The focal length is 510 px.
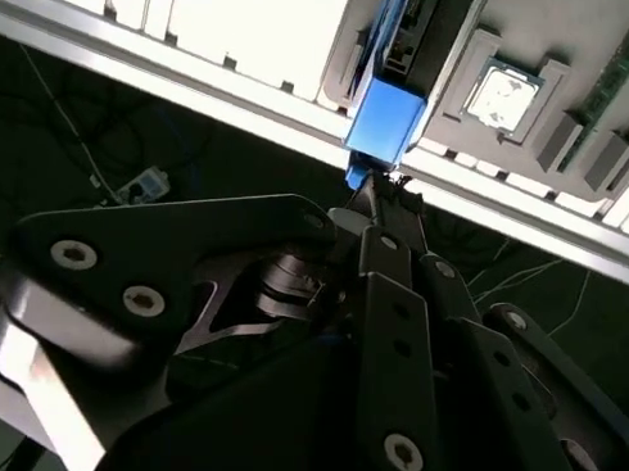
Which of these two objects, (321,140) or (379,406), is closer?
(379,406)

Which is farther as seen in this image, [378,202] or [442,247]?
[442,247]

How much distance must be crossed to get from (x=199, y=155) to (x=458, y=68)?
1.01 meters

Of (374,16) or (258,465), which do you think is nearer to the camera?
(258,465)

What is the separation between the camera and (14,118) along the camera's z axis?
1.24 metres

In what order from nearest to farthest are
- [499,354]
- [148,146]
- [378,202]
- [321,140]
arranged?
[499,354] → [378,202] → [321,140] → [148,146]

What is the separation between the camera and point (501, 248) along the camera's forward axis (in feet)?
4.26

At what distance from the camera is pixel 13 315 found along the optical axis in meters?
0.07

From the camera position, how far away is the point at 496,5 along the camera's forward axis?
0.29 metres

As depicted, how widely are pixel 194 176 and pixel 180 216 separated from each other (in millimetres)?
1211

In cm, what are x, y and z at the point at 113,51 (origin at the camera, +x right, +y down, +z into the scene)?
(-13.0, -11.9, 33.6)

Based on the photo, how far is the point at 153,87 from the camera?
1.127 feet

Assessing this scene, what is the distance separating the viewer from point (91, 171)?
1294mm

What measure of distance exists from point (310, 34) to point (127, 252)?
0.27 metres

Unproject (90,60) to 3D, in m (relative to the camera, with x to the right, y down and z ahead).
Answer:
(-0.146, -0.114, 0.338)

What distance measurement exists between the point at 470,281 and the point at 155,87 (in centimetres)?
116.4

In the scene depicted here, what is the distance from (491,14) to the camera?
0.956 feet

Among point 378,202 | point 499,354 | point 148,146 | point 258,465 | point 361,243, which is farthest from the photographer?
point 148,146

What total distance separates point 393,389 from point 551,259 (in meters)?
1.37

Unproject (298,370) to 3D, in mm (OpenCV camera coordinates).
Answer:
(-2, 21, 80)

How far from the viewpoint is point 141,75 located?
0.34m

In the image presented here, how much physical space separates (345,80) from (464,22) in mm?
158

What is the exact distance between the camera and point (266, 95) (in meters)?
0.34
